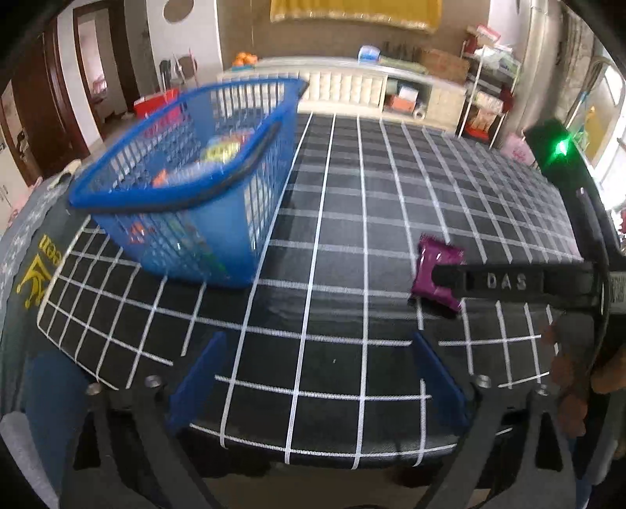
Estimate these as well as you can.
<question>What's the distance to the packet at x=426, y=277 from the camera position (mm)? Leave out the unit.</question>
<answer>215</answer>
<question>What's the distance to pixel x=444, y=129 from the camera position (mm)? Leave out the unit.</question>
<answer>1396</answer>
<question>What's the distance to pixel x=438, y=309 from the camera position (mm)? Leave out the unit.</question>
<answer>204</answer>
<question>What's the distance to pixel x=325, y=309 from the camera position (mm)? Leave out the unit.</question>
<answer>204</answer>
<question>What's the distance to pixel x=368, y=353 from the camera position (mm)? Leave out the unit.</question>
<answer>182</answer>
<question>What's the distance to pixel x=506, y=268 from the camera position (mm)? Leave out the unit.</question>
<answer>91</answer>
